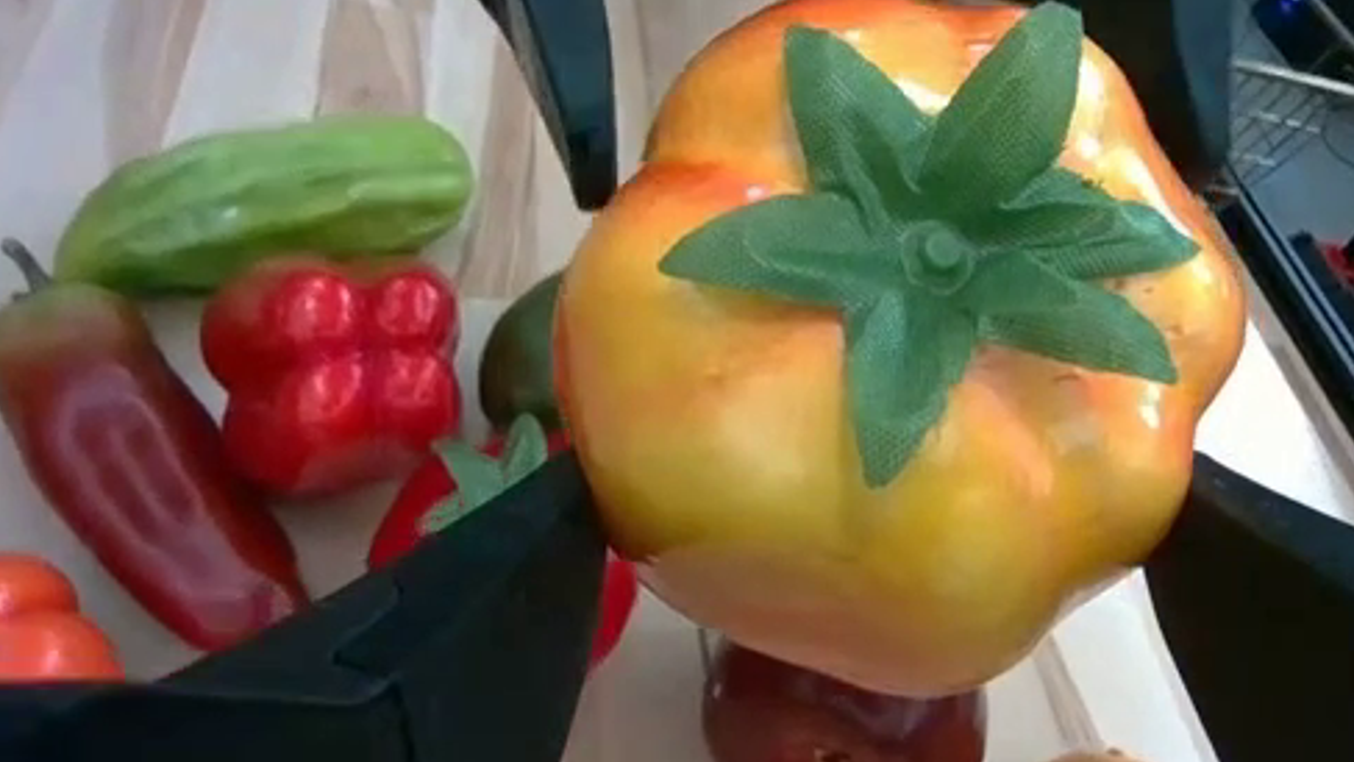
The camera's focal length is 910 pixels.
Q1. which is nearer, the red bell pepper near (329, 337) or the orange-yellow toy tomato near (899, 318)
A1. Going with the orange-yellow toy tomato.

